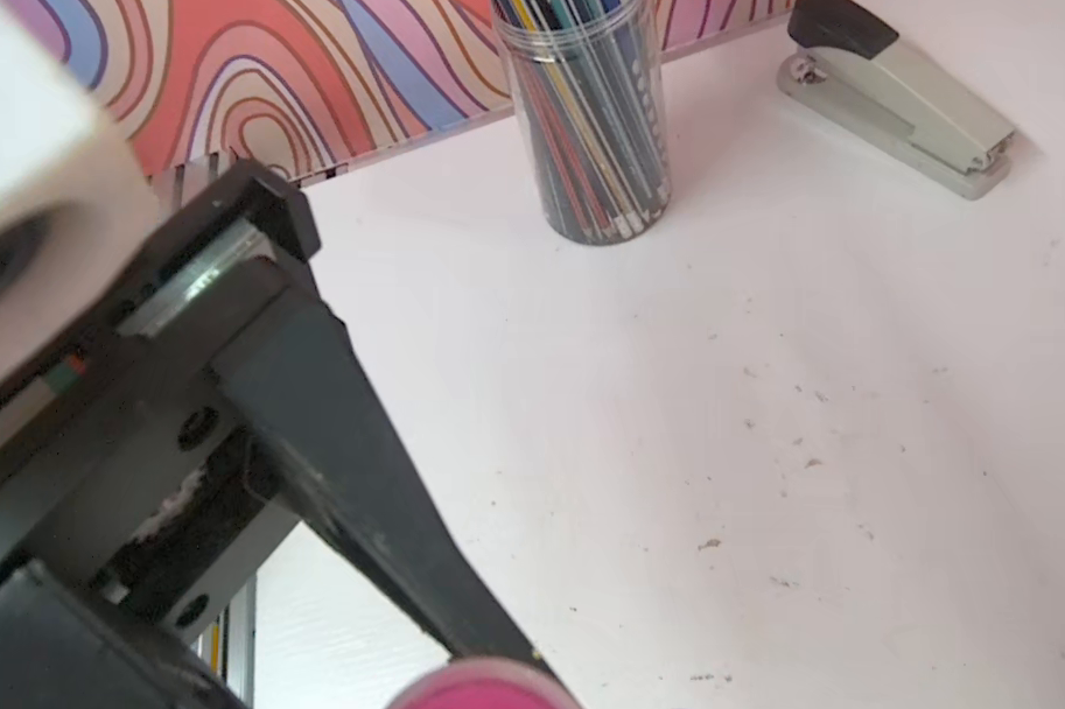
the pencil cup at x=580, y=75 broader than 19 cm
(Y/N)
N
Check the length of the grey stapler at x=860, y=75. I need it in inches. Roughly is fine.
6
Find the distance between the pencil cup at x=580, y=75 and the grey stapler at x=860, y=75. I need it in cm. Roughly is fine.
19
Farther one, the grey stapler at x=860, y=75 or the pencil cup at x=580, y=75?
grey stapler
